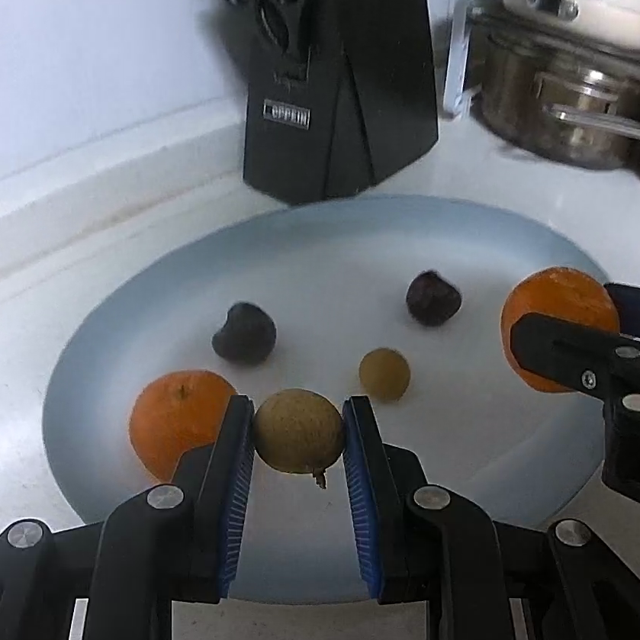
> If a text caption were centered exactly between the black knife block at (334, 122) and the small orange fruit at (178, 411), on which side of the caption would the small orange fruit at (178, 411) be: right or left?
left
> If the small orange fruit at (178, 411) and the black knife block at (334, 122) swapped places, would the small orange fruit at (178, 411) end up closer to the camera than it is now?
no
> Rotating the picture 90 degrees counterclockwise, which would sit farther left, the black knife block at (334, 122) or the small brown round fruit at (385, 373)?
the black knife block
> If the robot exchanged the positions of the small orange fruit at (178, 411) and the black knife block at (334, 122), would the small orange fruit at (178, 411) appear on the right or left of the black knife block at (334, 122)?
right
